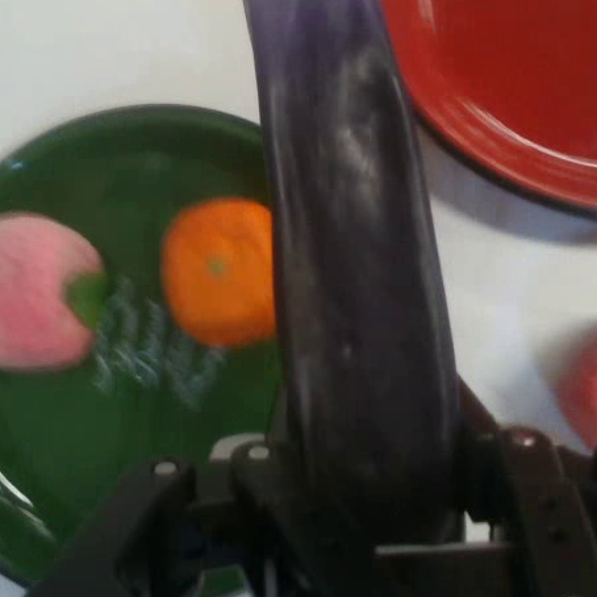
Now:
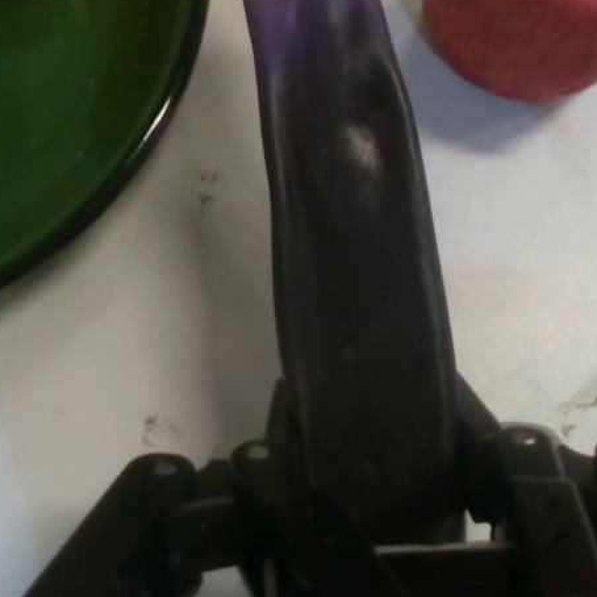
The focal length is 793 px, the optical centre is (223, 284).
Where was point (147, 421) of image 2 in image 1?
out of view
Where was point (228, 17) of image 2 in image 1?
hidden
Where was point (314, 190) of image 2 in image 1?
moved
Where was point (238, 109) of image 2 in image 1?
hidden
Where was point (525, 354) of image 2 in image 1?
out of view
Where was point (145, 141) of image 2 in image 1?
hidden
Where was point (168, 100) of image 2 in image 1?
hidden
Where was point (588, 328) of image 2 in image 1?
out of view
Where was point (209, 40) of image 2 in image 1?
hidden
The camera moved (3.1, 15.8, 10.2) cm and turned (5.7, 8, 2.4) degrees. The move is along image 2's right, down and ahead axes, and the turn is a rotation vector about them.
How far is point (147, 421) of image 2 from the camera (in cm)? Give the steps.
Same point in image 1: out of view, so can't triangulate
Estimated depth ≈ 23.0 cm
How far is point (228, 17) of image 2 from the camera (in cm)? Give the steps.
Same point in image 1: hidden, so can't triangulate
Estimated depth ≈ 25.8 cm
